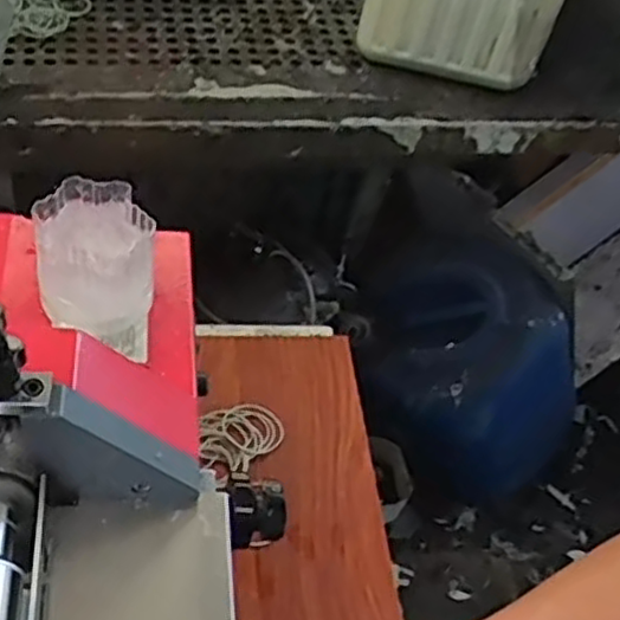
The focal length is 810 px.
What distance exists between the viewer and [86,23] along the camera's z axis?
37.40 inches

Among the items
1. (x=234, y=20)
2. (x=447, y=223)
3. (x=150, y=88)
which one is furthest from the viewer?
(x=447, y=223)

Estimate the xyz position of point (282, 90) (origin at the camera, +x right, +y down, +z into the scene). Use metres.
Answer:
(-0.035, -0.234, 0.901)

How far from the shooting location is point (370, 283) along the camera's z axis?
137.4cm

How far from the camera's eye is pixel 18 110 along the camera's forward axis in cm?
81.0

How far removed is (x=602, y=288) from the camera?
171.6 cm

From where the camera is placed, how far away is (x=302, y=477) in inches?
27.11

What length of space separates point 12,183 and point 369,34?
1.973 ft

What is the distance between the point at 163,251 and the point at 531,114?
0.529 m

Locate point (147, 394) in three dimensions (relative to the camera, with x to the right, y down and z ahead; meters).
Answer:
(-0.096, 0.050, 0.462)

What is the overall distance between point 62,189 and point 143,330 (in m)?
0.104

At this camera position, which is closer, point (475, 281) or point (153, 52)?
point (153, 52)

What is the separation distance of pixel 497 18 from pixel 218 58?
293 mm

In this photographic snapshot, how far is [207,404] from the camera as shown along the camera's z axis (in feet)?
2.397

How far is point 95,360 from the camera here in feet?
1.438

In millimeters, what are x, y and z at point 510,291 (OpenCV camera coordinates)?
(288, -23, 1272)

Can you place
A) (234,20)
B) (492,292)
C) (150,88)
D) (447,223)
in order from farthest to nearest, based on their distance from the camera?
(447,223) > (492,292) > (234,20) > (150,88)

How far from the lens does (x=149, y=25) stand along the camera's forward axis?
969mm

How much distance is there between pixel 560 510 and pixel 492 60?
975mm

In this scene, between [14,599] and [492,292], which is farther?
[492,292]

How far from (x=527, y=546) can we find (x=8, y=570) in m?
1.338

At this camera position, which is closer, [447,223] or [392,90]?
[392,90]

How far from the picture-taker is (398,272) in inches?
54.32
